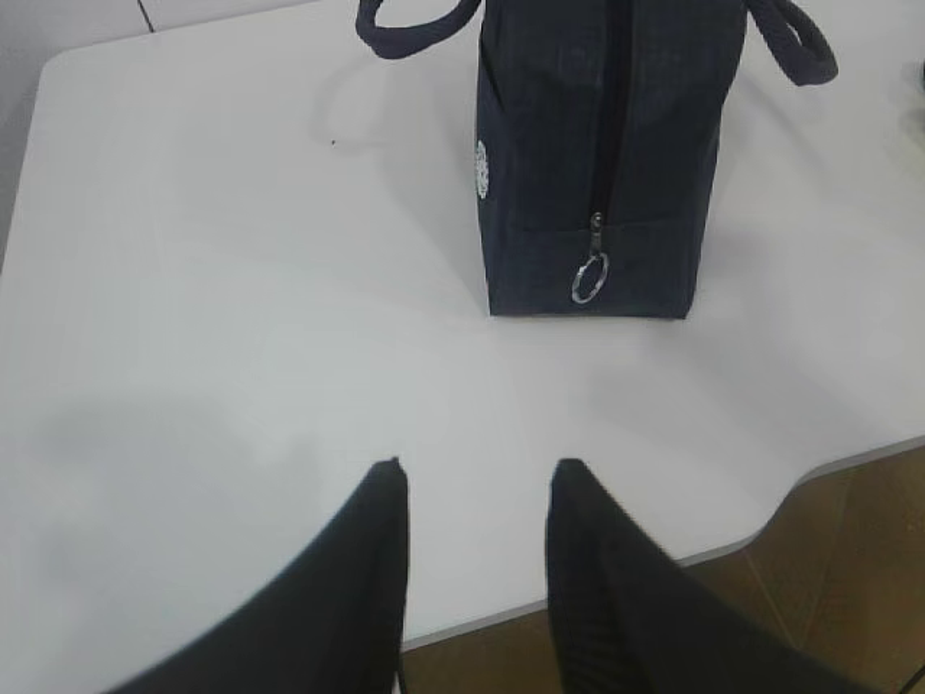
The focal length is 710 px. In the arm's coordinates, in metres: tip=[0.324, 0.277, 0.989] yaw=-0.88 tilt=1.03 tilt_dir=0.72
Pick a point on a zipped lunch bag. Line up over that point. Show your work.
Zipped lunch bag: at (600, 151)
Going straight down, the gripper lands: below the image
Error right in the image ≈ 0.061 m
Error up in the image ≈ 0.249 m
Image right, in the arm's axes = (cos(yaw), sin(yaw)) = (cos(-0.88), sin(-0.88)) = (0.637, -0.771)
Image up, in the arm's axes = (-sin(yaw), cos(yaw)) = (0.771, 0.637)
Move = error right × image right + error up × image up = 0.061 × (0.637, -0.771) + 0.249 × (0.771, 0.637) = (0.231, 0.112) m
Goal = tip + move = (0.324, 0.277) + (0.231, 0.112) = (0.555, 0.389) m
Length of the move = √(0.231² + 0.112²) = 0.257 m
Already lined up (within 0.02 m)? 0.257 ≥ 0.02, so no
